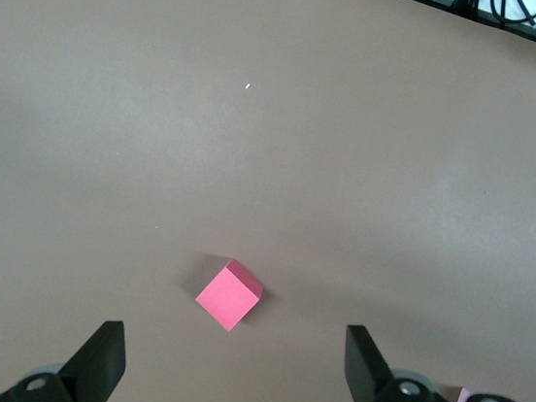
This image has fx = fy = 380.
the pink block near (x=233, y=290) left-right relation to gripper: left
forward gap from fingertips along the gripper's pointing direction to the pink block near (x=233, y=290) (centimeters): 30.8
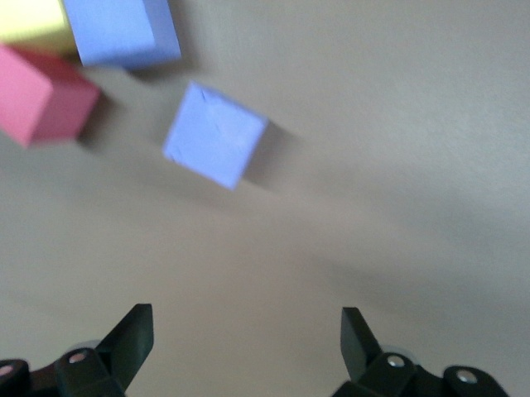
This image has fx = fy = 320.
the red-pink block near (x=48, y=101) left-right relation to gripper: left
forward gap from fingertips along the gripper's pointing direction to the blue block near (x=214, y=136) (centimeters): 9.2
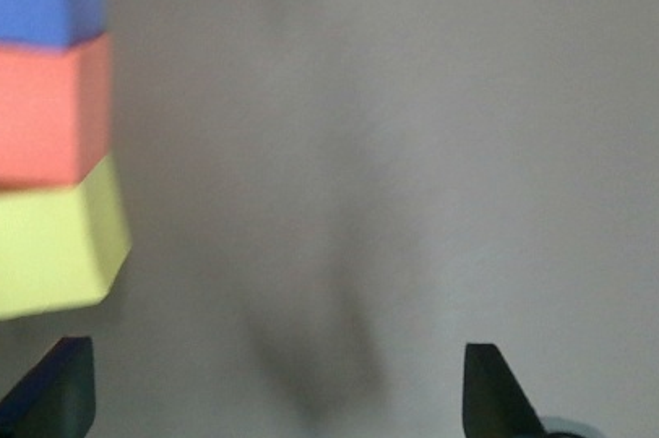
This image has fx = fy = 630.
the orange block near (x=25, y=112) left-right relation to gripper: left
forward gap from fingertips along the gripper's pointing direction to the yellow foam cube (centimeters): 13.1
